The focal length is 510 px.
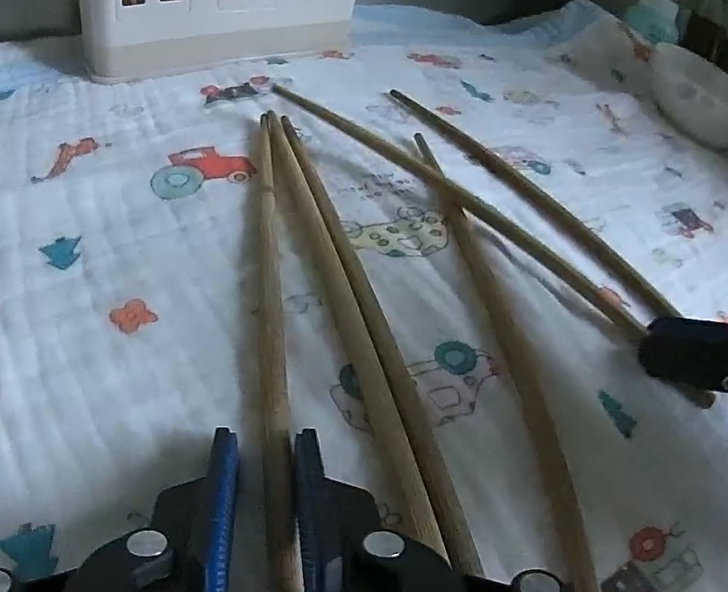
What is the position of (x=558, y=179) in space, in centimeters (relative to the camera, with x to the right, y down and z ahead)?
(10.8, -6.3, 25.9)

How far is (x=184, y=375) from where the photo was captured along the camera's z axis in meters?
0.134

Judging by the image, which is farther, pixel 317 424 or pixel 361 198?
pixel 361 198

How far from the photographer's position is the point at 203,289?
157 millimetres

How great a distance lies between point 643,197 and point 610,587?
0.764 ft

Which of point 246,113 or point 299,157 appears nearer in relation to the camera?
point 299,157

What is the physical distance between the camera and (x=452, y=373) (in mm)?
153

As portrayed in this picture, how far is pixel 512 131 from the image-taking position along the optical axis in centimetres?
29.0

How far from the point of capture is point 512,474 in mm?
132

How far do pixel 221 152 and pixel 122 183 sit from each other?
46mm

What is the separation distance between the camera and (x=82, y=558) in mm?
93

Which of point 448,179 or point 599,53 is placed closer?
point 448,179

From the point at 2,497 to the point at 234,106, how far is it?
0.215 meters

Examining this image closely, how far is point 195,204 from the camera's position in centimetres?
18.6

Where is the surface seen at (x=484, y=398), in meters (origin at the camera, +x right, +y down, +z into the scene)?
(0.037, 0.030, 0.148)

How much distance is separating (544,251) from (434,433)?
9.6cm

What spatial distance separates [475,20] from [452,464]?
1.697ft

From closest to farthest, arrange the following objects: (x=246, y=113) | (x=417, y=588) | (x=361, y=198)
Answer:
(x=417, y=588), (x=361, y=198), (x=246, y=113)

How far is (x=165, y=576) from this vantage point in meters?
0.069

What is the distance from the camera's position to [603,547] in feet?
0.394

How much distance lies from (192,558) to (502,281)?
0.480 feet

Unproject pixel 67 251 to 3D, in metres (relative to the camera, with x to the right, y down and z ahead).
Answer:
(-0.103, -0.017, 0.157)

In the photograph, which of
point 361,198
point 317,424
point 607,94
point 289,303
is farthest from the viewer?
point 607,94
